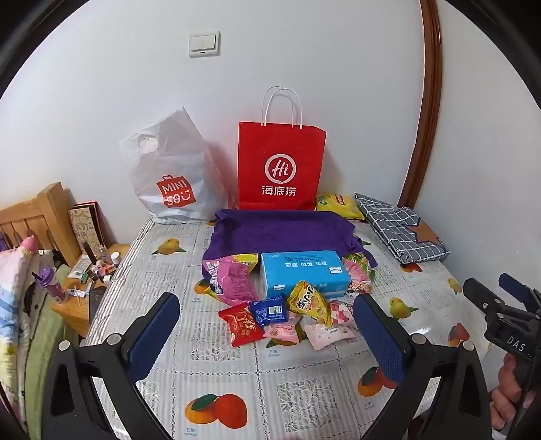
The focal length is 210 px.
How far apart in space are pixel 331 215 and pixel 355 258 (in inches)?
8.01

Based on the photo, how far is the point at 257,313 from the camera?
323 mm

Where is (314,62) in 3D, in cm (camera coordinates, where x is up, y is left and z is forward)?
(51.1, -14.1, 44.5)

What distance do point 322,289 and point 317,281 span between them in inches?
0.87

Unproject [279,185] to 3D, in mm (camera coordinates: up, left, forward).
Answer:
(137, -35, 566)

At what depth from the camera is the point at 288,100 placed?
517mm

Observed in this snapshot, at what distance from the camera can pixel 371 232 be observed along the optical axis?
590mm

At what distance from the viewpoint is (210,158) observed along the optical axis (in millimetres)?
516

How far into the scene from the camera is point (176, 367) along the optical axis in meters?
0.24

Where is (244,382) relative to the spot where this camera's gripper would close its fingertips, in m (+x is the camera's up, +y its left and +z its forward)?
(-0.169, 0.030, 0.103)

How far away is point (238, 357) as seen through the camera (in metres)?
0.26

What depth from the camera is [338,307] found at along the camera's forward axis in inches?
13.16

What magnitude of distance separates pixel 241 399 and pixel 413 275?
1.550 ft

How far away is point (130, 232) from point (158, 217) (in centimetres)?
29.8

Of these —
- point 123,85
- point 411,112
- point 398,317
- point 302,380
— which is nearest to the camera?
point 302,380

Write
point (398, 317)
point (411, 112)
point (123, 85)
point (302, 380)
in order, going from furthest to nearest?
point (411, 112), point (123, 85), point (398, 317), point (302, 380)

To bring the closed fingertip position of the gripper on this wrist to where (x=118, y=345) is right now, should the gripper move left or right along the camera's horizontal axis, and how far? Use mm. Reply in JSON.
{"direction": "left", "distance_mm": 58}

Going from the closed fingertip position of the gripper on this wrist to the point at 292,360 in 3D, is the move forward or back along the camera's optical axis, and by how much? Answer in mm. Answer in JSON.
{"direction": "forward", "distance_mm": 134}

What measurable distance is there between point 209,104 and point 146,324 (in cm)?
60.6

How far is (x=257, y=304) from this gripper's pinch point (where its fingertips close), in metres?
0.22

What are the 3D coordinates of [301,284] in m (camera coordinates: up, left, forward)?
(-0.079, -0.056, 0.326)

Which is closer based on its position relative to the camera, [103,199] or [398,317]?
[398,317]

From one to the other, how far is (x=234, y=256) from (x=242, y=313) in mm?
106

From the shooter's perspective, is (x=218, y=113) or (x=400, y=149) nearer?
(x=218, y=113)

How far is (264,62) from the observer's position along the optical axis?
0.44 meters

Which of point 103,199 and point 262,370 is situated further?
point 103,199

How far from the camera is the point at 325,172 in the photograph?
2.206 ft
